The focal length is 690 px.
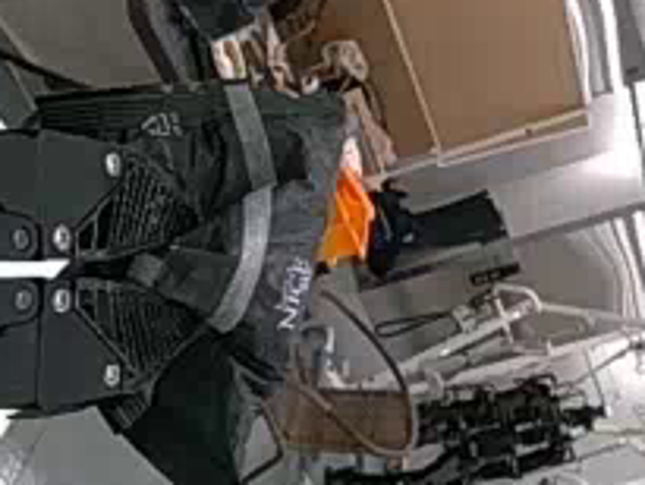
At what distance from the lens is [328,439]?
80.27 inches

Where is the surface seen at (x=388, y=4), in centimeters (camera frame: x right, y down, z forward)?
(35.8, -124.6, 360.6)

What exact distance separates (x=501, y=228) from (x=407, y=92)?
5.973ft

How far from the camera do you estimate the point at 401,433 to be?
207.3 centimetres

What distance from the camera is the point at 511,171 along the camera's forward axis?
5440 millimetres

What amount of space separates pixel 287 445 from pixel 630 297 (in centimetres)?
394.9

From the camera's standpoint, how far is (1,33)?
212.2cm

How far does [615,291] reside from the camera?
5.070 meters

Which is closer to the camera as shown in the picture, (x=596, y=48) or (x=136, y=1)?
(x=136, y=1)

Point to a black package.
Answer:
(294, 247)

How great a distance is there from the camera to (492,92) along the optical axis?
3.789 m

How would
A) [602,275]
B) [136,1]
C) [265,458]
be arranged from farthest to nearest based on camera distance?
[602,275]
[265,458]
[136,1]

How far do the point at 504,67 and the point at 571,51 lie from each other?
376mm

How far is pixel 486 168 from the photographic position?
5.431 m

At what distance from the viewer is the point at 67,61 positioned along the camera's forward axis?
2.140 m

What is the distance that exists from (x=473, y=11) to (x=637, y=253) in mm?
2467

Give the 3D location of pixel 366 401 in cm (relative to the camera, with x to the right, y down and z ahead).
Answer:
(14.9, 51.8, 221.1)

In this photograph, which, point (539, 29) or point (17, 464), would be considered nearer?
point (17, 464)
